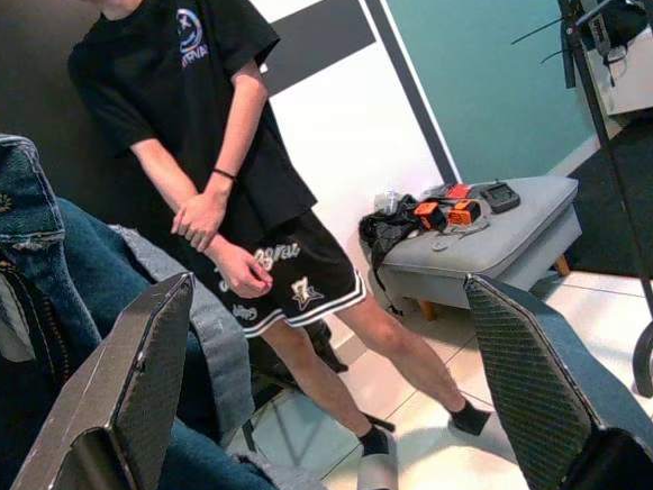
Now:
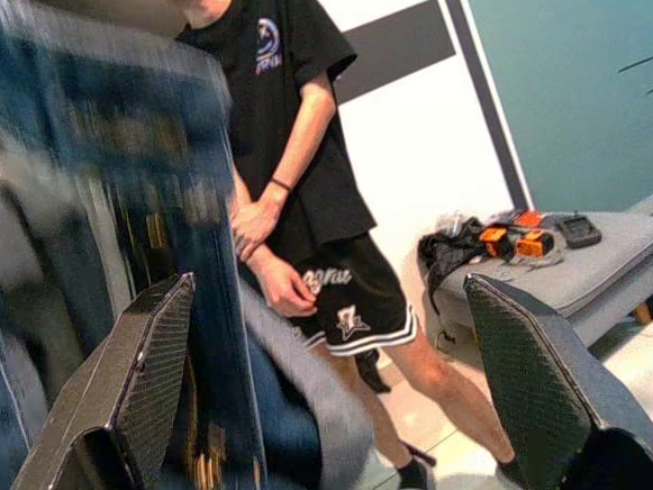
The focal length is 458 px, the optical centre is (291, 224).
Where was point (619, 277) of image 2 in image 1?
[538, 233]
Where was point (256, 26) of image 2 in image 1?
[176, 17]
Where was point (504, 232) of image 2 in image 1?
[435, 205]
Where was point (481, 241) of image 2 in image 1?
[416, 215]
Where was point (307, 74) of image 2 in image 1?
[235, 63]
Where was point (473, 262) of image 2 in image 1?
[411, 236]
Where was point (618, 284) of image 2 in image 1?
[538, 241]
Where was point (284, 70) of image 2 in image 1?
[212, 60]
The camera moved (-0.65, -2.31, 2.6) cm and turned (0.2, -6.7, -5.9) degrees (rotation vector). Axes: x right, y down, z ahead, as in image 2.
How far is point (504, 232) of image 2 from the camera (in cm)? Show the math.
Match in image 1: (435, 205)
Lens distortion: small
Without the rotation = (435, 205) rotated by (-0.2, 6.7, 5.9) degrees = (497, 224)
Disparity in y = 224 - 232 = -8 px, too small to triangulate
Estimated depth ≈ 129.2 cm
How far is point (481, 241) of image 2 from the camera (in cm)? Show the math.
Match in image 1: (416, 215)
Lens distortion: small
Without the rotation = (416, 215) rotated by (-0.2, 6.7, 5.9) degrees = (476, 233)
Disparity in y = 233 - 241 = -8 px, too small to triangulate
Estimated depth ≈ 133.9 cm
